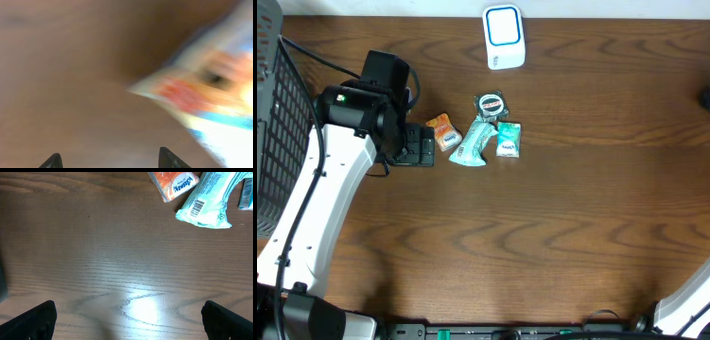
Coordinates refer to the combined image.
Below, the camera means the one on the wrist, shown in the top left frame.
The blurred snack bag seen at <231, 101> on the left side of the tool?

no

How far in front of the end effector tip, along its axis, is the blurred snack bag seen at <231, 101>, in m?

roughly 0.078m

